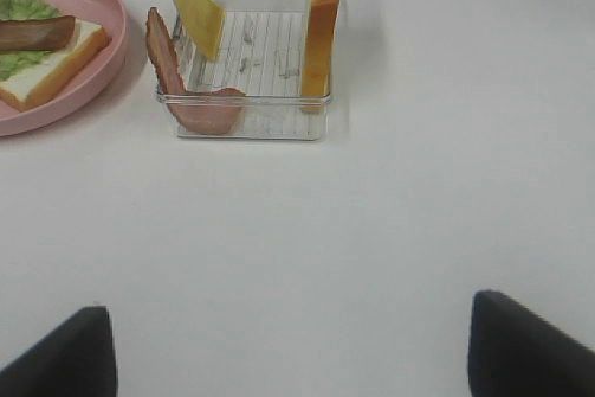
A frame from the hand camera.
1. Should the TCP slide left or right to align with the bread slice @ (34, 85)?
Left.
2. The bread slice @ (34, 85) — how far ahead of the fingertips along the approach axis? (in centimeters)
Around 38.0 cm forward.
